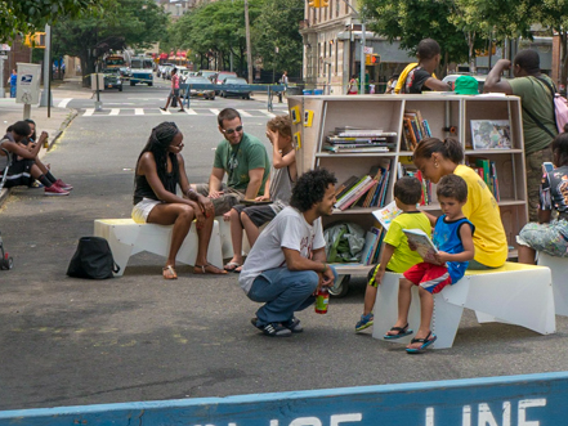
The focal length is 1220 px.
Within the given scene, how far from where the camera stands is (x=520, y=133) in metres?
10.8

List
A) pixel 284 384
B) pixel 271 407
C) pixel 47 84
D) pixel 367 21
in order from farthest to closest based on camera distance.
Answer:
1. pixel 367 21
2. pixel 47 84
3. pixel 284 384
4. pixel 271 407

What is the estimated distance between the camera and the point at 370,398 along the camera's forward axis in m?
2.65

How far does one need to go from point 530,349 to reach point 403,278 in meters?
0.95

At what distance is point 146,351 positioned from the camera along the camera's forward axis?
807cm

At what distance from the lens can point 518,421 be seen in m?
2.73

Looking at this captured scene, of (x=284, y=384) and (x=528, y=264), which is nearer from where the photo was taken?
(x=284, y=384)

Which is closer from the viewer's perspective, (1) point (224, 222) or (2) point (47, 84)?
(1) point (224, 222)

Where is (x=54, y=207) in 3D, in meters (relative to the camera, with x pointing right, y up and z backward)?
(-3.08, 0.07, -16.69)

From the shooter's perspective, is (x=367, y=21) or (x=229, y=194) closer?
(x=229, y=194)

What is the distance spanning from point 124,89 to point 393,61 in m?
21.9

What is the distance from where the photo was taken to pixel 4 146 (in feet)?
55.8

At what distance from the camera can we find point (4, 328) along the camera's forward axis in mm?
8939

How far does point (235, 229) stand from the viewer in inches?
439

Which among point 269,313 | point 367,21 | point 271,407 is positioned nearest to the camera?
point 271,407

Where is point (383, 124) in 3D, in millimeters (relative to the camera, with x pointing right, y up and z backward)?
(874, 782, -10701)

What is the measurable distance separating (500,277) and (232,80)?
61488mm

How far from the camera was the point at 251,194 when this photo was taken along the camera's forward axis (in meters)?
11.3

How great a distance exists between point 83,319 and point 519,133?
4223mm

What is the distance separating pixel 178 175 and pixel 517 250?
319cm

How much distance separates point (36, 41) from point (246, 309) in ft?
92.0

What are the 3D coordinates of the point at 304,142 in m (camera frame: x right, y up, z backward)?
(0.18, 0.61, -10.57)

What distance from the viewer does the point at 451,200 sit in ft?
26.1
